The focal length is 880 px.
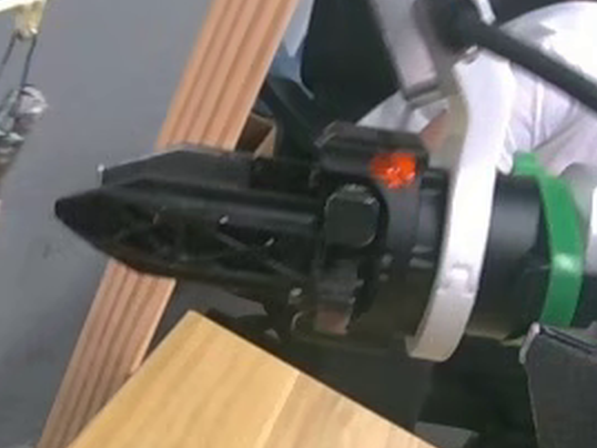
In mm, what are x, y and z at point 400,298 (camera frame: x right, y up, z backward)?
(28, -22, -252)

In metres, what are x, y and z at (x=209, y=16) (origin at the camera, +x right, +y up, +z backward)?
(-0.053, 0.119, -0.512)

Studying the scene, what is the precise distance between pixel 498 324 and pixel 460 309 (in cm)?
2.0

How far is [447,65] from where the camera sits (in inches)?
9.25

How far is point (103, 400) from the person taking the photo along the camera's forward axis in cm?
58.2

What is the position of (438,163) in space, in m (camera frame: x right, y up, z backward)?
(0.038, 0.016, -0.253)

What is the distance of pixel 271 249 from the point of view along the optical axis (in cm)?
24.4

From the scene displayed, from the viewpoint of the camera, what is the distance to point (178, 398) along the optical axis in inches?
22.86

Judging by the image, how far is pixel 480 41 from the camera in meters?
0.223

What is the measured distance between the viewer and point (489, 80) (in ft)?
0.784

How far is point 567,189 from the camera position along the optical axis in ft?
0.882

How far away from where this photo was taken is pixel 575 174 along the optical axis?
0.277 meters

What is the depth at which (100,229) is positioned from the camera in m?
0.243
